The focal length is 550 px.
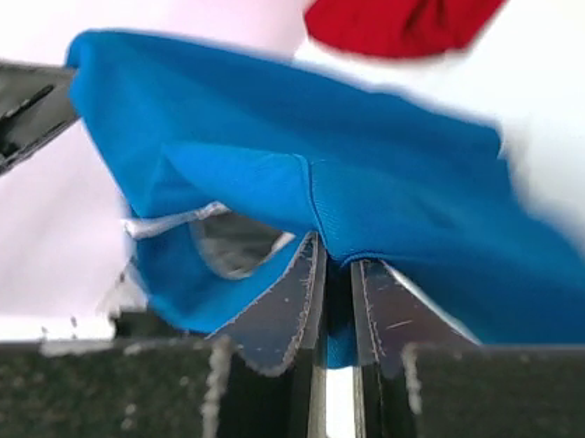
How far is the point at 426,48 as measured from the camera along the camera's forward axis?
0.657 metres

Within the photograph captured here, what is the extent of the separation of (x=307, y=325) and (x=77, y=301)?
88.7cm

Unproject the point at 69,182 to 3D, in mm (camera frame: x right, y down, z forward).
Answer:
(-319, -54, 815)

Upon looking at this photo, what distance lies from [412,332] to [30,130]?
12.99 inches

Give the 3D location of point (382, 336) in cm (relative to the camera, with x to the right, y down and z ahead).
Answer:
(1.3, 1.6, 7.8)

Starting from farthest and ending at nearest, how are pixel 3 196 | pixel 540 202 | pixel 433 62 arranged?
pixel 3 196 → pixel 433 62 → pixel 540 202

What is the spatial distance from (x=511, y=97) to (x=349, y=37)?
274 millimetres

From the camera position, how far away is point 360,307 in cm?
9.2

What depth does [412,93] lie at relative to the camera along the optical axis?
67.4 cm

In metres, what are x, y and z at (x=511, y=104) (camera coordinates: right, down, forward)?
(0.238, -0.125, 0.568)

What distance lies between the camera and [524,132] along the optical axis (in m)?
0.544

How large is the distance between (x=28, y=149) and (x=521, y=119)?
0.456 meters

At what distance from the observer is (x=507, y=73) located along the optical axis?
588mm

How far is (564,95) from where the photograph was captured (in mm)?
529

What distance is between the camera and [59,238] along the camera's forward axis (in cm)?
84.1

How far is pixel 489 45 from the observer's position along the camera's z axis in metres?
0.624

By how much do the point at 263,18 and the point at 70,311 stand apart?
554 mm

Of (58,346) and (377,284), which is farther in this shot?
(377,284)

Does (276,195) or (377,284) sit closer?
(377,284)

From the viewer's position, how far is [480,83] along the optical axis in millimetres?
608

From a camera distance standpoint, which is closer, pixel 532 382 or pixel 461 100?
pixel 532 382

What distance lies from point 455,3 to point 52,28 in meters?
0.519

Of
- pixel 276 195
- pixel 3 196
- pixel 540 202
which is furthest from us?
pixel 3 196
